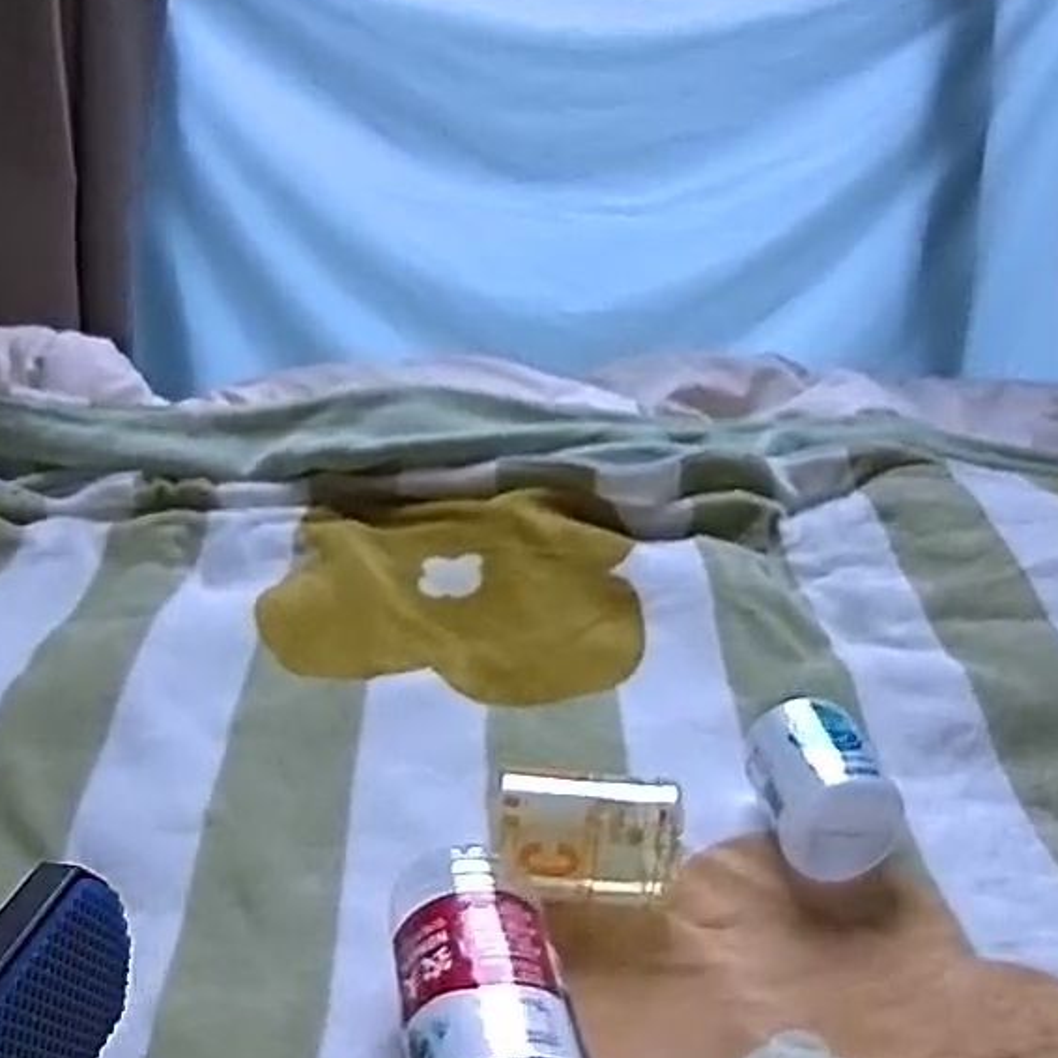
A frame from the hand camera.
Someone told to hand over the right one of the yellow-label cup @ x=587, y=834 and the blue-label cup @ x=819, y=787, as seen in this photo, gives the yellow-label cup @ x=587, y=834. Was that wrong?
Yes.
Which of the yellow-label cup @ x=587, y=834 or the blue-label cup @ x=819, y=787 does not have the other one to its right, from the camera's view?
The blue-label cup.
